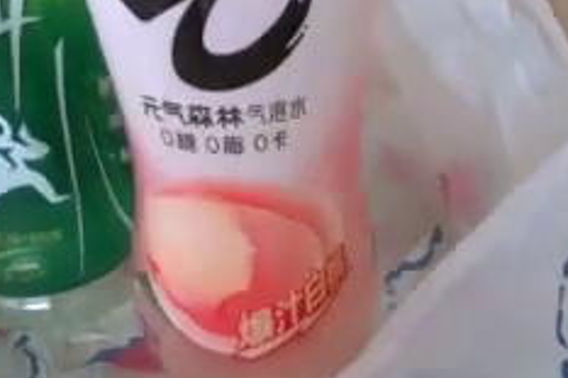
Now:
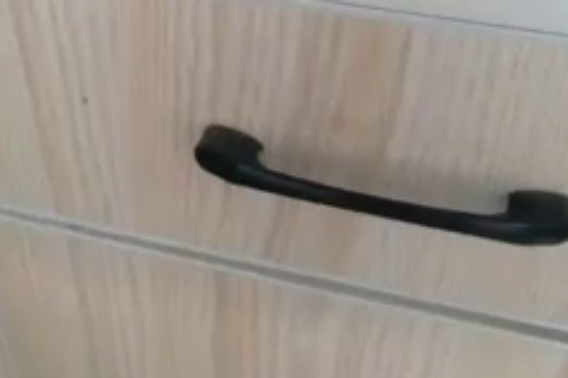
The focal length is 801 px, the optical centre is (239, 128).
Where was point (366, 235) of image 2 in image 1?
out of view
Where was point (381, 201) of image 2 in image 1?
out of view
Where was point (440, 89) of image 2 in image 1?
out of view
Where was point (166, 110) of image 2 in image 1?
out of view
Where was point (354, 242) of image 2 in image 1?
out of view
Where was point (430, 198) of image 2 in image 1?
out of view
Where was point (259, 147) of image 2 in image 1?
out of view
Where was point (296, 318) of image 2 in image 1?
out of view
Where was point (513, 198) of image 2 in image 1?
out of view
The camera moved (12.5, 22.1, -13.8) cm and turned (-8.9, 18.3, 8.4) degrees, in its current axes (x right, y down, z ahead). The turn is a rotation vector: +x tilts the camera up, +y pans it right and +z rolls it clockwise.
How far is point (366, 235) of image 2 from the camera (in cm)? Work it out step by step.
In image 1: out of view, so can't triangulate
Depth ~ 31.5 cm
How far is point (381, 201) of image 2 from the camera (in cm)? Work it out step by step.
In image 1: out of view, so can't triangulate
Depth ~ 28.4 cm
